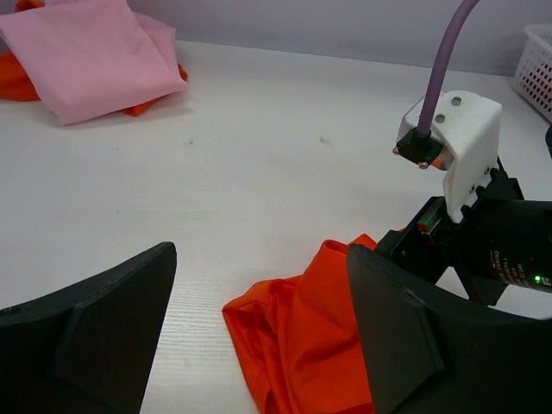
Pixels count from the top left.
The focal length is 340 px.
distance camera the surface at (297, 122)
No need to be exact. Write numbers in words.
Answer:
Five hundred twenty-one millimetres.
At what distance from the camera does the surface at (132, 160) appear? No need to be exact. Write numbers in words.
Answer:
Four hundred thirty-two millimetres.
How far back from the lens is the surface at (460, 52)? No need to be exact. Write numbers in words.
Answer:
Six hundred ninety-three millimetres.
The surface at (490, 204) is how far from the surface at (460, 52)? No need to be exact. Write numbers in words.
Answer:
Six hundred twenty-four millimetres.
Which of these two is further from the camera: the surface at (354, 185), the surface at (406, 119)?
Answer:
The surface at (354, 185).
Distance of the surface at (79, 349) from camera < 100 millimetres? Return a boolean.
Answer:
True
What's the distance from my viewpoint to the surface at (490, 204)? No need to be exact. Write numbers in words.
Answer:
Two hundred twenty-two millimetres.
